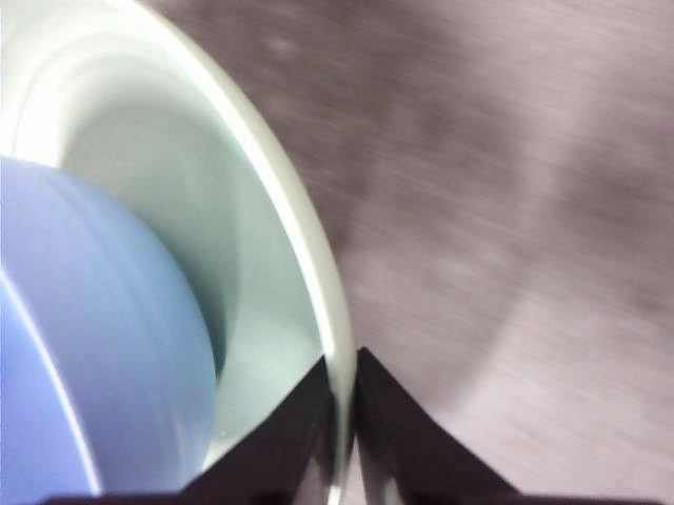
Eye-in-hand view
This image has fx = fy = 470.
Guess how far the spot at pixel x=365, y=312 is from the lens. I need it in mm.
Answer: roughly 172 mm
how far away is the spot at pixel x=583, y=57 from the camera in this shot
I need it in mm.
Answer: roughly 133 mm
how far away is the spot at pixel x=22, y=96 from the camera in this shot
I need it in mm.
Answer: roughly 149 mm
what is distance of the spot at pixel x=569, y=176 to the camera
I need it in mm.
Answer: roughly 138 mm
Looking at this photo, what's the depth of the spot at pixel x=497, y=352 (mm)?
Answer: roughly 153 mm
